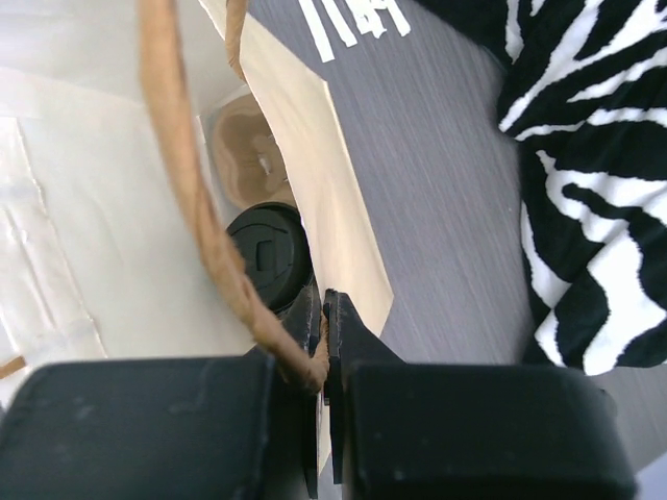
farthest of point (x=327, y=321) and point (x=169, y=399)	Point (x=327, y=321)
point (x=576, y=255) depth	43 centimetres
point (x=576, y=255) to point (x=327, y=321) dist	41 centimetres
distance from point (x=136, y=311) to point (x=396, y=20)	40 centimetres
further back: point (x=387, y=354) or point (x=396, y=20)	Point (x=396, y=20)
nearest pick (point (x=136, y=311), point (x=374, y=156))	Point (x=136, y=311)
